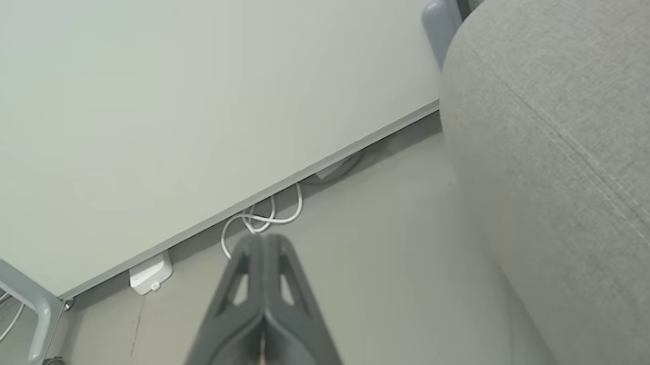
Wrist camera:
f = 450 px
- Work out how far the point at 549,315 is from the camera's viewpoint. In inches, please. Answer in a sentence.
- The range from the camera to the point at 549,315 is 12.7 in.
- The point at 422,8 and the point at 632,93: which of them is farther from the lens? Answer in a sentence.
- Of the pair the point at 422,8 and the point at 632,93, the one farther out is the point at 422,8.
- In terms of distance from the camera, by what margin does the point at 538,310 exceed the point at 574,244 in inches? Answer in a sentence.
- Relative to the point at 574,244, the point at 538,310 is further back by 3.6 in.
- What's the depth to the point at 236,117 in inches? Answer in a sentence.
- In camera coordinates, the point at 236,117 has a depth of 29.6 in.
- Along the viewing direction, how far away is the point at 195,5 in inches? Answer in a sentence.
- The point at 195,5 appears at a camera distance of 25.2 in.
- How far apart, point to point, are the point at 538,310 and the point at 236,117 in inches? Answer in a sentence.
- Going straight from the point at 538,310 to the point at 236,117 covers 21.7 in.
